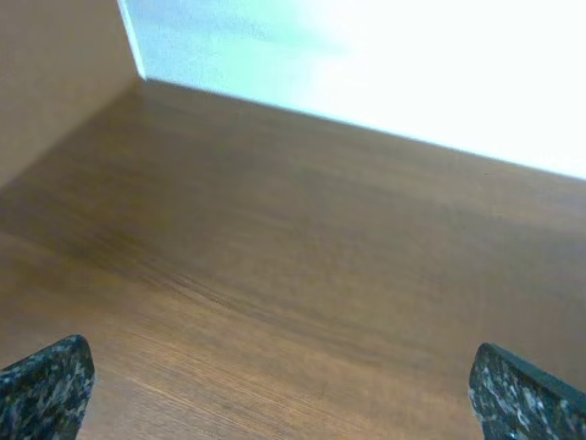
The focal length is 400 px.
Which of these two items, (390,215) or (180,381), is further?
(390,215)

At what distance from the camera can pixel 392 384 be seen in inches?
15.34

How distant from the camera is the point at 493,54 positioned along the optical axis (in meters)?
0.55

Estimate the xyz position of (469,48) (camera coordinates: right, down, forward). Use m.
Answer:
(0.249, -0.243, 0.560)

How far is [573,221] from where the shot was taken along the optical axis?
0.55 meters

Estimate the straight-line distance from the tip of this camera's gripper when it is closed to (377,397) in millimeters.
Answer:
327

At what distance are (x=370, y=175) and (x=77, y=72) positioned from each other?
50.3 cm

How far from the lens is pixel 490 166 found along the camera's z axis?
628 millimetres

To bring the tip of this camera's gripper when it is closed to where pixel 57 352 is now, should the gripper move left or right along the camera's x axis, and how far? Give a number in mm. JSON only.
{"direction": "left", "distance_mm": 47}

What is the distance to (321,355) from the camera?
1.337ft

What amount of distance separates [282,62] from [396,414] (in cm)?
55.6

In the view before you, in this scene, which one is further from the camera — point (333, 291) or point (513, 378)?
point (333, 291)

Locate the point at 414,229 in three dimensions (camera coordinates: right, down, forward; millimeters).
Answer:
(162, 12, 532)

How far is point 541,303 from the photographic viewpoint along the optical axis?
0.46 m

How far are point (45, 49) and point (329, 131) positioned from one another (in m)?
0.45

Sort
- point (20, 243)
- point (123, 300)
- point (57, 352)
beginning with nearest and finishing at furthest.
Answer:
point (57, 352)
point (123, 300)
point (20, 243)

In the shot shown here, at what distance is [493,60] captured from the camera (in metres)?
0.56

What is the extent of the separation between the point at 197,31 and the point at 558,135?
24.05 inches

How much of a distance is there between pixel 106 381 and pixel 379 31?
572mm

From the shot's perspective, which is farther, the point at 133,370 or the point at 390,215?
the point at 390,215

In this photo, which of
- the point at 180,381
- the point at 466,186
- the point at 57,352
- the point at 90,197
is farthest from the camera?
the point at 466,186

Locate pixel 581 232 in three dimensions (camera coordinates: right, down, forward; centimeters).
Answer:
(39.3, 1.7, 53.8)

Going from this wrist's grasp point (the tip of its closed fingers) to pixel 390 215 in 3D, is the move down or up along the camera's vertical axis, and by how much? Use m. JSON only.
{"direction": "up", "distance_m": 0.040}

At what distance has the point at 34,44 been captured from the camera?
559 mm

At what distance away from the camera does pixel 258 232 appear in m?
0.52

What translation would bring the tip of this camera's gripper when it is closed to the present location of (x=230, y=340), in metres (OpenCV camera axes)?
(-0.064, 0.092, 0.319)

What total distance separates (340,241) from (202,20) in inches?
17.94
